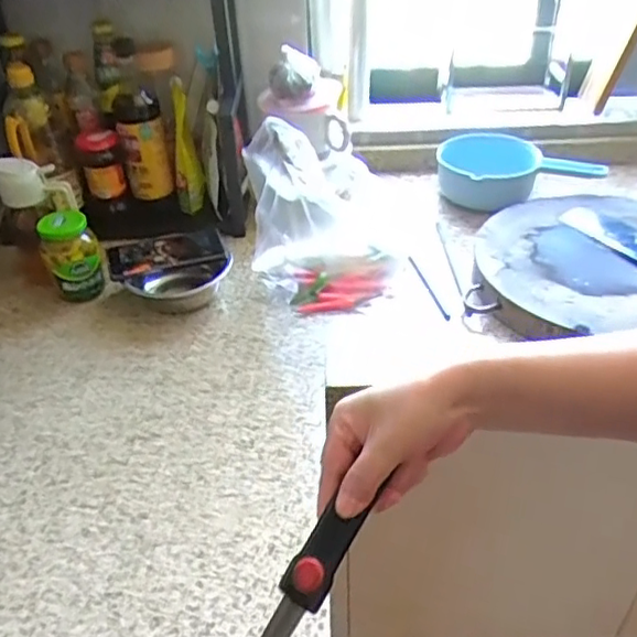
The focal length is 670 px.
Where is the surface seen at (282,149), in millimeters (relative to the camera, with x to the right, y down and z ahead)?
(-45, -214, 847)

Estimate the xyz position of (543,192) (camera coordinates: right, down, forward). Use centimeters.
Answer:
(36.7, -20.6, 109.3)

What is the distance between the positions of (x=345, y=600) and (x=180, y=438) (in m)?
0.68

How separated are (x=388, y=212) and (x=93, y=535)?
635 millimetres

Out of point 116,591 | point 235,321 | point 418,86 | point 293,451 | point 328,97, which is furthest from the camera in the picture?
point 418,86

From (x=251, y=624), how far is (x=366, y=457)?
0.806ft

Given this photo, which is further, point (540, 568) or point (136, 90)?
point (540, 568)

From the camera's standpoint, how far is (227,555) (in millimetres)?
632

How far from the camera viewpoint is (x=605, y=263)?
35.93 inches

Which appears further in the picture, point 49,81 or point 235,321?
point 49,81

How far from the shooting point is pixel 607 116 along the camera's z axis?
48.81 inches

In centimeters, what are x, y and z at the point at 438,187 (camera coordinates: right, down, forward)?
(19.8, -21.7, 111.3)

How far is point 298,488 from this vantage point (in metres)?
0.69

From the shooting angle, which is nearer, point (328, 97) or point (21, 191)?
point (21, 191)

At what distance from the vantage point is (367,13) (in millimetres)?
1081

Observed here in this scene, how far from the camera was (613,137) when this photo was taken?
1234 millimetres

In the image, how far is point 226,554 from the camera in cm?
63.3

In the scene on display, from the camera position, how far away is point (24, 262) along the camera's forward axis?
1.03 metres

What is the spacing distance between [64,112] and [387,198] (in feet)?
1.75

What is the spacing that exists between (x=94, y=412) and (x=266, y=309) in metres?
0.27

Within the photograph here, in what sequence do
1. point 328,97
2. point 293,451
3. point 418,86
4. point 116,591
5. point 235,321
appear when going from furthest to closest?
point 418,86, point 328,97, point 235,321, point 293,451, point 116,591

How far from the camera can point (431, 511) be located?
3.907 ft

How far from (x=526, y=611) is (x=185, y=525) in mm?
867
